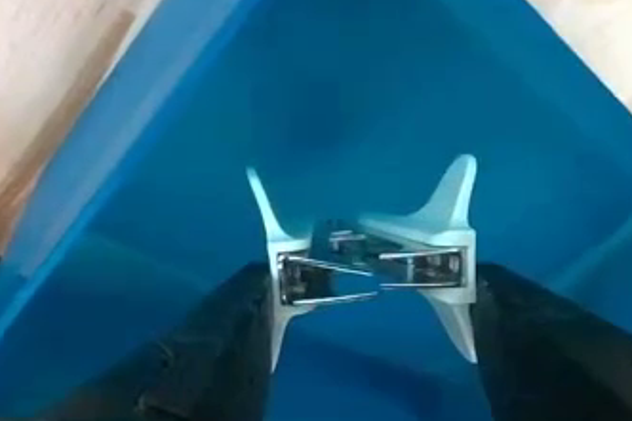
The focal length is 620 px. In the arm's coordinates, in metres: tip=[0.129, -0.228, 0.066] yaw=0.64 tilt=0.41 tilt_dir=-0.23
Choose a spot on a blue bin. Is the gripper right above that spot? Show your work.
Blue bin: at (343, 56)
Going straight down, the gripper lands at: (283, 110)
Error right in the image ≈ 0.016 m
Error up in the image ≈ 0.013 m
Image right, in the arm's axes = (cos(yaw), sin(yaw)) = (cos(0.64), sin(0.64)) = (0.802, 0.597)
Image up, in the arm's axes = (-sin(yaw), cos(yaw)) = (-0.597, 0.802)
Move = error right * image right + error up * image up = 0.016 * (0.802, 0.597) + 0.013 * (-0.597, 0.802) = (0.005, 0.020) m
Target = tip + move = (0.129, -0.228) + (0.005, 0.020) = (0.134, -0.208) m
Distance to move = sqrt(0.005^2 + 0.020^2) = 0.021 m
Lined up (within 0.02 m)? 0.021 >= 0.02, so no
